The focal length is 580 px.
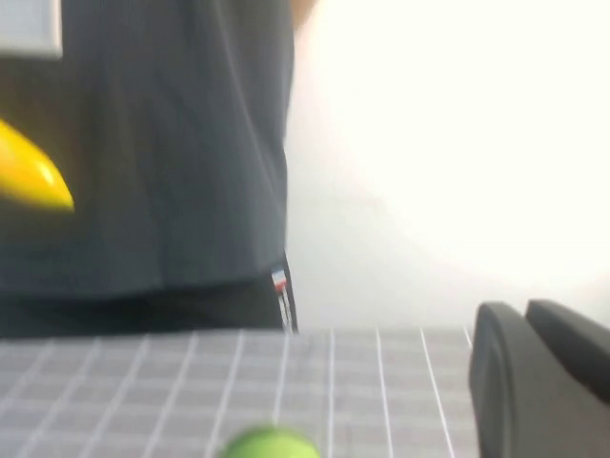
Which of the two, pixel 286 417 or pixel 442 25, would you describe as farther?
pixel 442 25

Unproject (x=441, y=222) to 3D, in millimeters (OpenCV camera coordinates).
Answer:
(239, -32, 1000)

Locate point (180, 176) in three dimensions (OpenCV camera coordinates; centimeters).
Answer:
(-11.9, -6.2, 56.2)

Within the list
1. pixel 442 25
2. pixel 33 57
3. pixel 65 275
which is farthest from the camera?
pixel 442 25

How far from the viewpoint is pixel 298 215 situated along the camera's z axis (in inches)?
39.68

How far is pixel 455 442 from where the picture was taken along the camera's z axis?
0.491 meters

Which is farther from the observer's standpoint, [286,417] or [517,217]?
[517,217]

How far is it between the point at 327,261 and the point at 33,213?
551 millimetres

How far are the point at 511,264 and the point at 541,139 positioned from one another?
0.222 m

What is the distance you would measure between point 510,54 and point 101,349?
0.719 meters

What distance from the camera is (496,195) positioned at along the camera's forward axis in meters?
0.978

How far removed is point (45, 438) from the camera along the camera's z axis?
47.5cm

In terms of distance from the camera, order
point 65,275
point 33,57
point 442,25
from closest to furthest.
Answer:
point 33,57 → point 65,275 → point 442,25

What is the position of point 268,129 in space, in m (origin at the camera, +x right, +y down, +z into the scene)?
(-0.036, -0.115, 0.593)

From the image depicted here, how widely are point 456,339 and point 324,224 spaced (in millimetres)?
408

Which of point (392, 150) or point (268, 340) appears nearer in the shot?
point (268, 340)

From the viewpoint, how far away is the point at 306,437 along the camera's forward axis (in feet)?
1.595

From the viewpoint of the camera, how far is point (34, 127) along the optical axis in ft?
1.738

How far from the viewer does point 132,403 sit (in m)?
0.522

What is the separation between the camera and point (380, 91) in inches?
36.26

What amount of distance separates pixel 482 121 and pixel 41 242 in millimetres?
679

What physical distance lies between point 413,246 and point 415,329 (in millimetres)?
366

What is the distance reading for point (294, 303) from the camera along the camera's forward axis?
0.713 m
